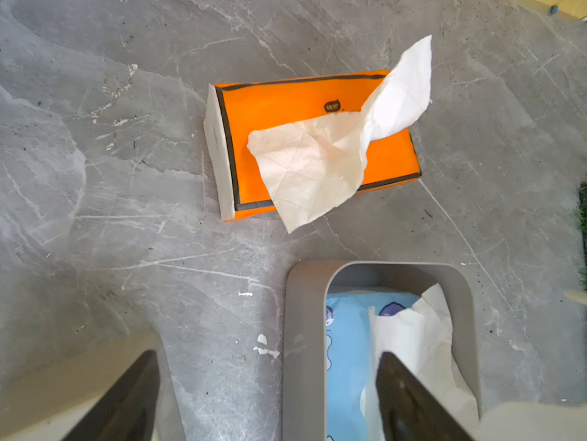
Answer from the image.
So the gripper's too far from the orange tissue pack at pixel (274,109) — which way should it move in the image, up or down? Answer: Up.
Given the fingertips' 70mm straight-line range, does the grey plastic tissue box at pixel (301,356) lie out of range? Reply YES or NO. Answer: YES.
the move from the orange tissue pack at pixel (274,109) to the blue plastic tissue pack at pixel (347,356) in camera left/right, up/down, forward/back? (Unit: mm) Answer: Right by 53mm, down by 163mm, forward by 15mm.
